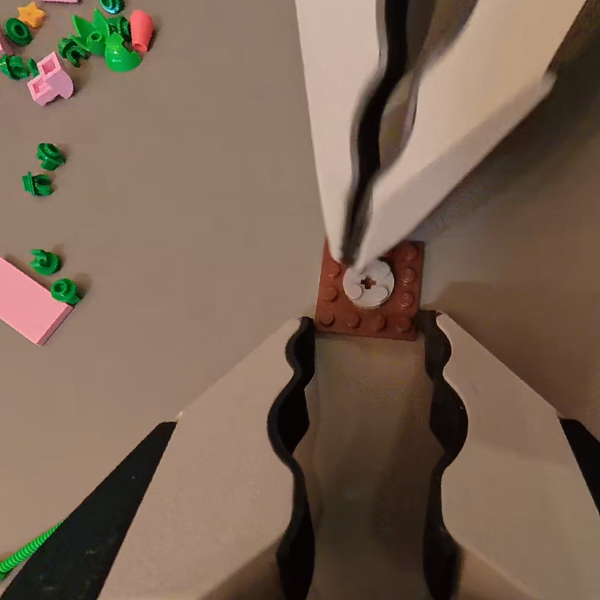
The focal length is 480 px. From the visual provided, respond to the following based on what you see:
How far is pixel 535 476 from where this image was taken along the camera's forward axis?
2.89 inches

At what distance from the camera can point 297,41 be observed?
0.648 feet

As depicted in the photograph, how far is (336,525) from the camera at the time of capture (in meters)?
0.132

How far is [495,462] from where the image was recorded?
7.8cm

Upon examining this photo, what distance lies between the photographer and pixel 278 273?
0.541 ft

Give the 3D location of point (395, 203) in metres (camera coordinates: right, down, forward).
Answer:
(0.025, -0.022, 0.121)

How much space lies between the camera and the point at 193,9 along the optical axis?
0.689 ft

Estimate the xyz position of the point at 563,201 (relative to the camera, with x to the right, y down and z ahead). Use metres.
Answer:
(0.090, -0.032, 0.156)

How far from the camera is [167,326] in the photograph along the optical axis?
0.540 feet

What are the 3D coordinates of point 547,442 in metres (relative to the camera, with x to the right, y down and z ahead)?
(0.047, 0.027, 0.081)

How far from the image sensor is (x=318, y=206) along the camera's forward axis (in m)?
0.171

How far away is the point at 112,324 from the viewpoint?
0.168 m
